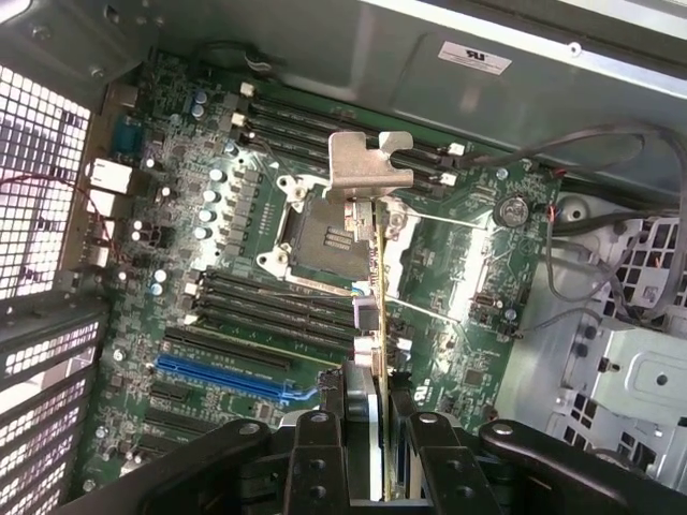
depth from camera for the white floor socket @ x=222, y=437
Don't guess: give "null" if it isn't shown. null
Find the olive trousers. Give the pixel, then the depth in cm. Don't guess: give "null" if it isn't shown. null
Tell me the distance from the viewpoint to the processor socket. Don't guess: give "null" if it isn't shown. 29.3 centimeters.
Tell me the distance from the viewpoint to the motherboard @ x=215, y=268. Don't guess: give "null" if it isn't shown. Depth: 29.5 centimeters.
